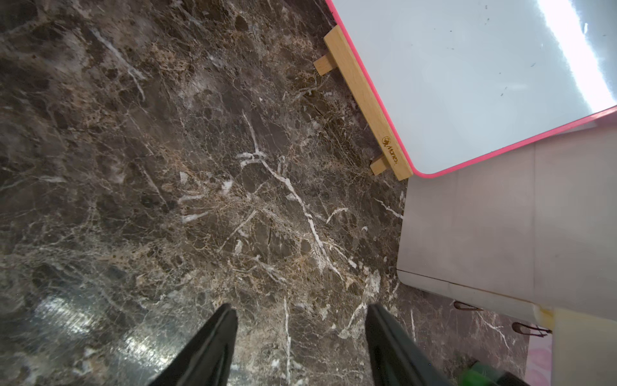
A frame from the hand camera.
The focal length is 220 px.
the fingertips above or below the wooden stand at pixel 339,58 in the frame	below
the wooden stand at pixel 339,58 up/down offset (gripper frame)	up: 10 centimeters
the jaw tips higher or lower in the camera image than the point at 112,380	higher
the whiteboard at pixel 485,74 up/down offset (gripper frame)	up: 9 centimeters
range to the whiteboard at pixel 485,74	22 centimeters
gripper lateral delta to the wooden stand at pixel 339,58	right: 4 centimeters
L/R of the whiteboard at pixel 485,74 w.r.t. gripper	right
